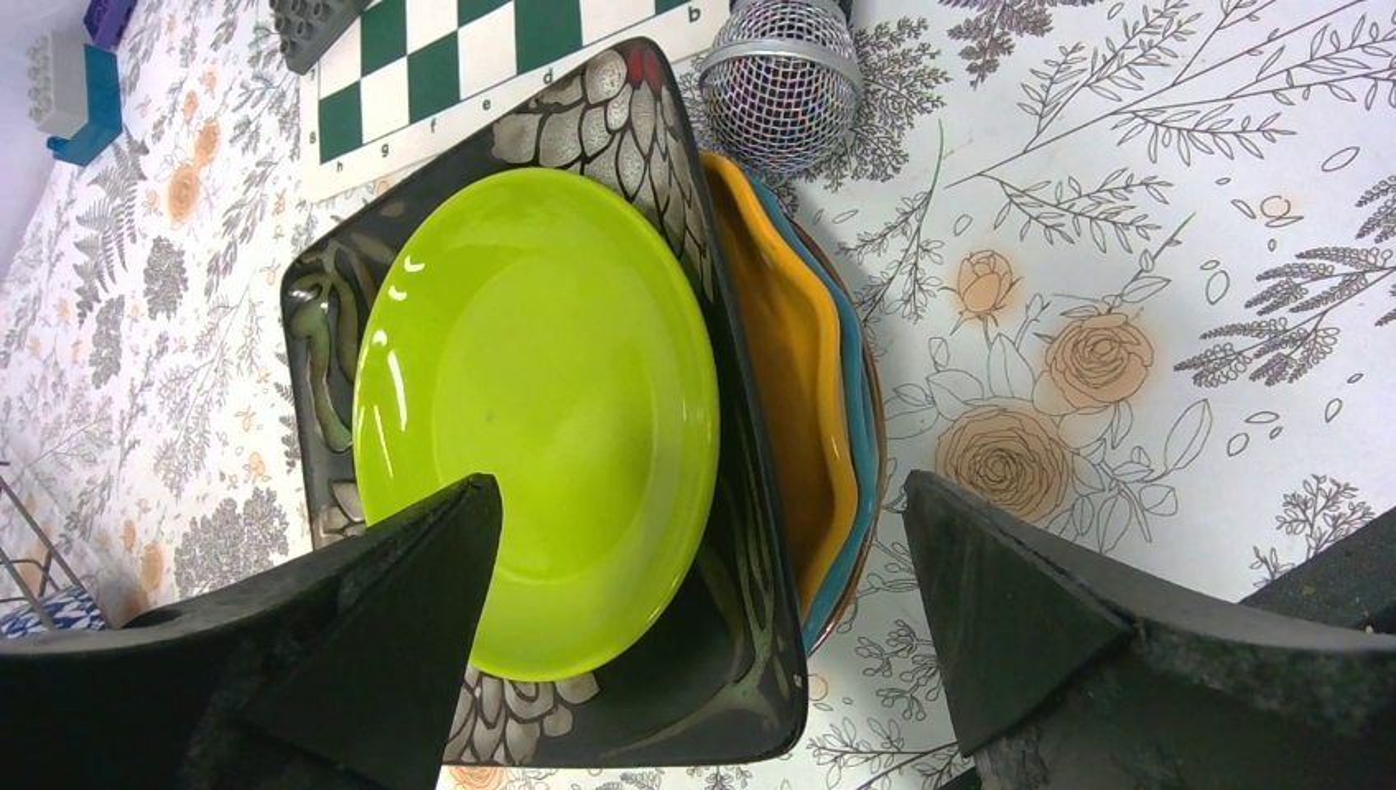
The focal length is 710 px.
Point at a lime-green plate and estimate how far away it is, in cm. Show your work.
Pixel: (535, 379)
Edge pixels: (535, 168), (535, 680)
Apparent span = 680 − 168 = 512 px
Real span ≈ 14.5 cm
Depth = focal length × real span / apparent span = 710 × 14.5 / 512 = 20.1 cm
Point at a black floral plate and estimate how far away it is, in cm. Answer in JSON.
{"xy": [695, 703], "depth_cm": 18.4}
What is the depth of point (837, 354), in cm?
17.4
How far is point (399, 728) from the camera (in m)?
0.10
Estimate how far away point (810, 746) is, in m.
0.24
